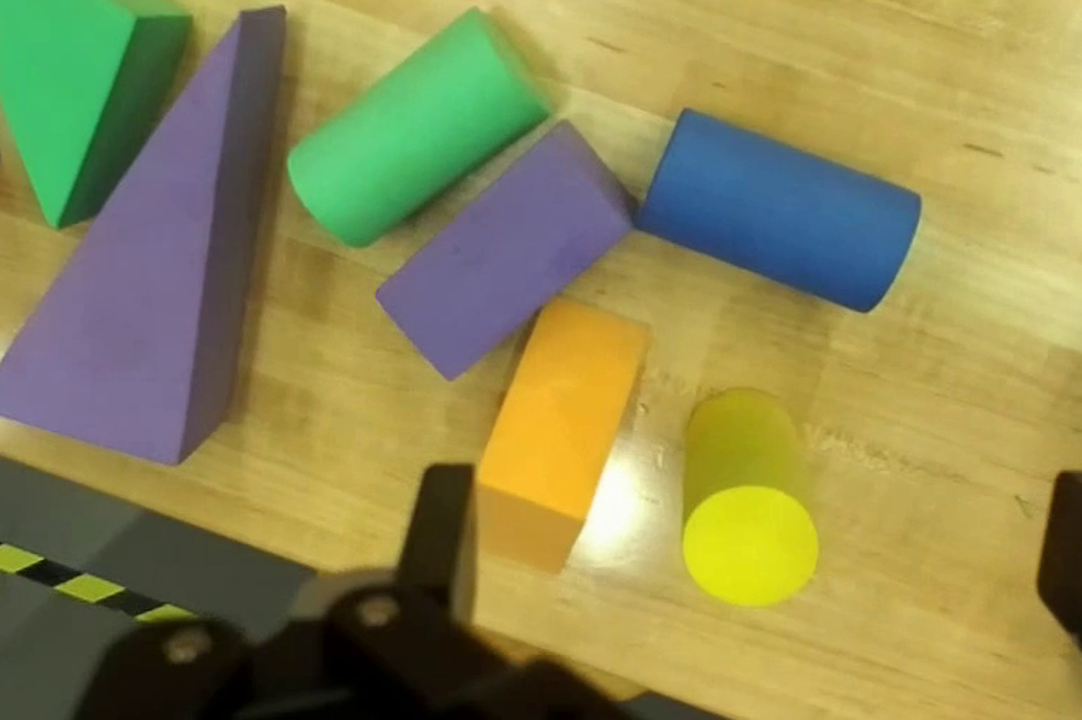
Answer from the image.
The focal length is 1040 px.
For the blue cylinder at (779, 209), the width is 3.6cm.
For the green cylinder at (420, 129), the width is 3.7cm.
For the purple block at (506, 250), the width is 3.7cm.
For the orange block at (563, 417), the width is 3.7cm.
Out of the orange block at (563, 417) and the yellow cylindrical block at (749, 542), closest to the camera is the yellow cylindrical block.
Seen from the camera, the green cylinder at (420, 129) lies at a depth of 30.3cm.
